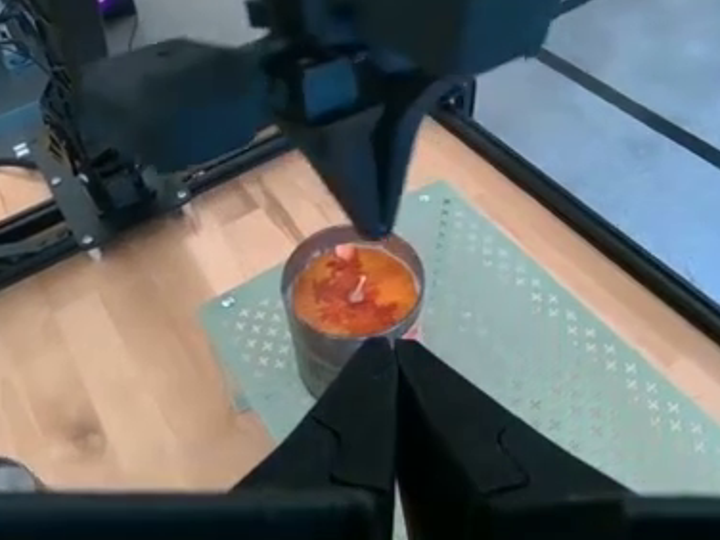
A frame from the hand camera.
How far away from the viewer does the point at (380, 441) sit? 6.9 centimetres
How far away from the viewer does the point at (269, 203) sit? 67.4 centimetres
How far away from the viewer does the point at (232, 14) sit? 249.1 centimetres
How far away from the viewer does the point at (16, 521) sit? 3.3 centimetres
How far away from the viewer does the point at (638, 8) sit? 245.9 centimetres
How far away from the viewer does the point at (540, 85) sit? 217.4 centimetres
